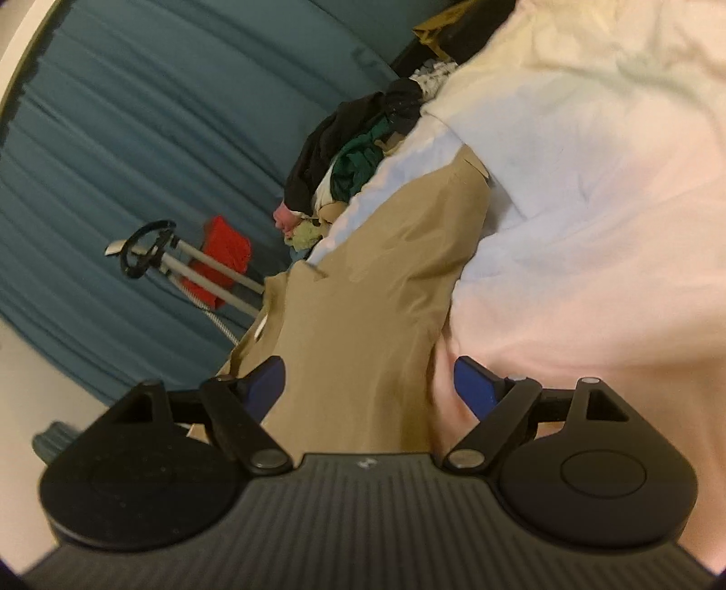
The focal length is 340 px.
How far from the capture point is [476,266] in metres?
0.212

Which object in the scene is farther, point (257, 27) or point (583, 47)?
point (257, 27)

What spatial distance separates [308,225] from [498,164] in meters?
1.057

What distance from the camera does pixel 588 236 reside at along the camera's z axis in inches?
5.94

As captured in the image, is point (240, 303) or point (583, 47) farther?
point (240, 303)

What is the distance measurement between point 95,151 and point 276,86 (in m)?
0.958

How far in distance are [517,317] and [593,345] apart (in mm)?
48

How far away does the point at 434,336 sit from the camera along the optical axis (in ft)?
0.667

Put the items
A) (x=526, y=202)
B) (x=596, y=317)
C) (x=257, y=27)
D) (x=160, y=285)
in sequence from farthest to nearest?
1. (x=160, y=285)
2. (x=257, y=27)
3. (x=526, y=202)
4. (x=596, y=317)

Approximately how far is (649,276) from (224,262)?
122.5 centimetres

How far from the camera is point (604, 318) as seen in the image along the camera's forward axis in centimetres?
12.5

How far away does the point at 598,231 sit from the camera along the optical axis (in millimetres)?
147

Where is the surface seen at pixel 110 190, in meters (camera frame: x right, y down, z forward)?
(-1.251, -0.458, 1.232)

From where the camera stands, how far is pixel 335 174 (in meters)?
1.022

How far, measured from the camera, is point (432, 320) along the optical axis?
0.209m

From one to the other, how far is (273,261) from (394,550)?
59.58 inches

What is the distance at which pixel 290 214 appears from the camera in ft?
4.041

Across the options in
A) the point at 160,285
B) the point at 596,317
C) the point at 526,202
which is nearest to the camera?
the point at 596,317

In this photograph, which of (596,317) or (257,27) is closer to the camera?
(596,317)

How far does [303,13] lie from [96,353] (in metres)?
2.057

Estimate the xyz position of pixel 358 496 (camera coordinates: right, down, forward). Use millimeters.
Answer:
(-2, 36, 50)

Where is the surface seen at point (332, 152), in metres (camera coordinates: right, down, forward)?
(-0.121, -0.435, 1.044)

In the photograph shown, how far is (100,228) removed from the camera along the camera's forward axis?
1.287m
